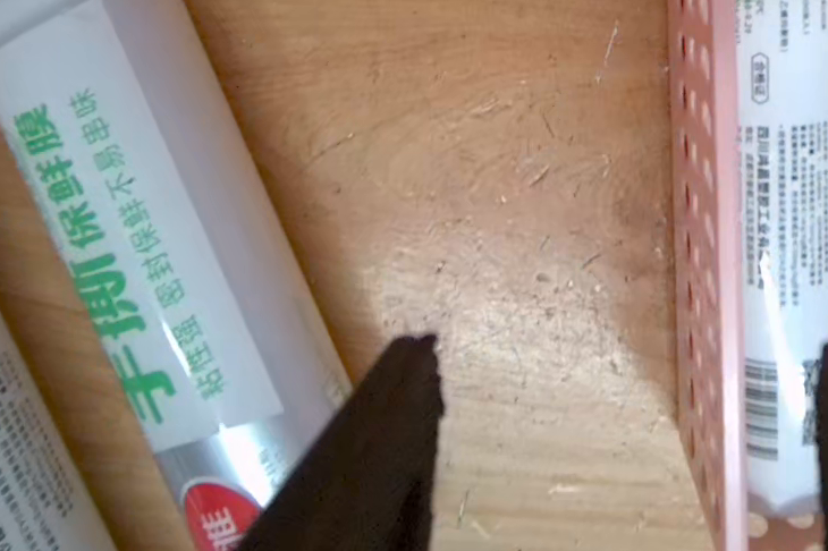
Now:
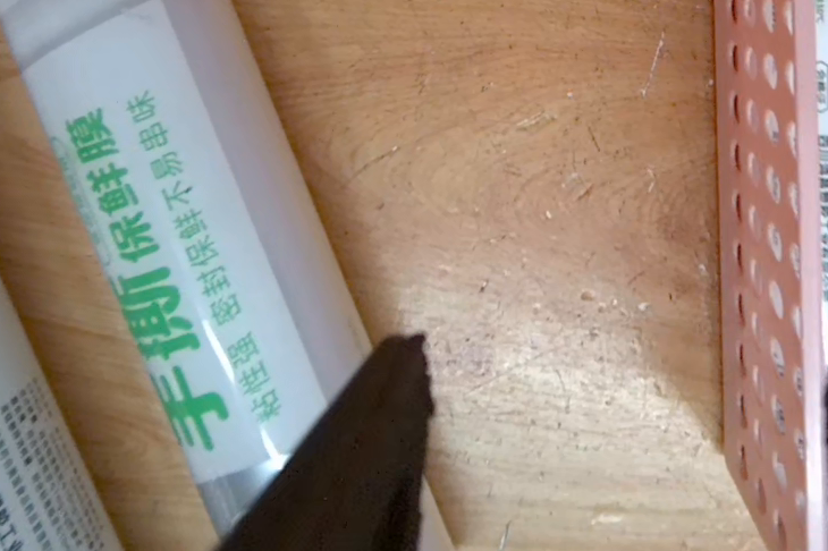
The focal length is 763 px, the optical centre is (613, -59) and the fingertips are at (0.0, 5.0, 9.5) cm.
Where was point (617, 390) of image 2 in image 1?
[573, 368]
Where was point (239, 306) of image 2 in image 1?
[183, 290]
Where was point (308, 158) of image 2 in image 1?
[264, 145]
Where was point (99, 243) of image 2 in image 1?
[51, 229]
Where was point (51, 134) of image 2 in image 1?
[3, 127]
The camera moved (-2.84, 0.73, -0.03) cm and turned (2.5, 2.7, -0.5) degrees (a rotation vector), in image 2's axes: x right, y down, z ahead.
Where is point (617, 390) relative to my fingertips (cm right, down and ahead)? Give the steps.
Match in image 1: (573, 368)
Lens distortion: small
With the camera's turn undone = (573, 368) rotated by (-2.5, -2.7, 0.5) degrees = (531, 414)
Shift in x = 531 - 617 = -86 px
Pixels from centre = 531 - 613 = -82 px
Depth = (focal length * move right - pixels from centre * move ahead) / shift = (763 * (-2.84) - (-82) * (-0.03)) / (-86) = (-2166.92 - 2.46) / (-86) = -2169.38 / (-86) = 25.2 cm
Right of the camera ≈ 0.1 cm
Down from the camera ≈ 13.9 cm
From the fingertips = (right, down, depth) - fingertips = (0.1, 13.9, 25.2) - (0.0, 5.0, 9.5) = (0.1, 8.9, 15.7) cm
Between the fingers? no
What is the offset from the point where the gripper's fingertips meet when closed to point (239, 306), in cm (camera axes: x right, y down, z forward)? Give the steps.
Match in image 1: (183, 290)
Lens distortion: small
With the camera's turn undone = (183, 290) rotated by (-2.5, -2.7, 0.5) degrees = (121, 338)
Shift in x = 121 - 239 = -118 px
Pixels from centre = 121 - 613 = -492 px
Depth = (focal length * move right - pixels from centre * move ahead) / shift = (763 * (-2.84) - (-492) * (-0.03)) / (-118) = (-2166.92 - 14.76) / (-118) = -2181.68 / (-118) = 18.5 cm
Right of the camera ≈ -9.1 cm
Down from the camera ≈ 8.3 cm
From the fingertips = (right, down, depth) - fingertips = (-9.1, 8.3, 18.5) - (0.0, 5.0, 9.5) = (-9.1, 3.3, 9.0) cm
Between the fingers? no
